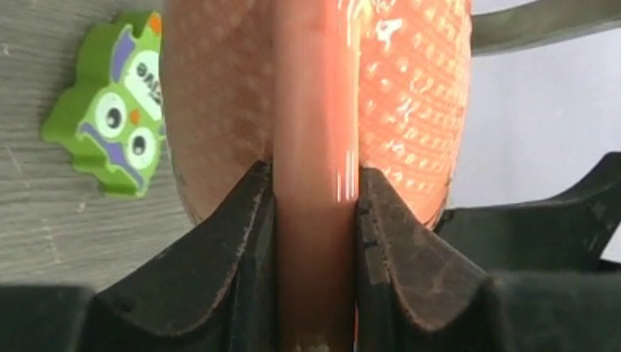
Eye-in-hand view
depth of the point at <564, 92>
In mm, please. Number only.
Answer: 792
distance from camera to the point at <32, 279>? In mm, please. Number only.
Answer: 265
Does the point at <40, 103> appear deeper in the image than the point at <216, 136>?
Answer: Yep.
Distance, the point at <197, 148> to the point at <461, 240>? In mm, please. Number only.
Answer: 143
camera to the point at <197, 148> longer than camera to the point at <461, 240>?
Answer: Nope.
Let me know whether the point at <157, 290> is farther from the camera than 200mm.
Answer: Nope.
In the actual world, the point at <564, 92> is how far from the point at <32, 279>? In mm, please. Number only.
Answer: 675
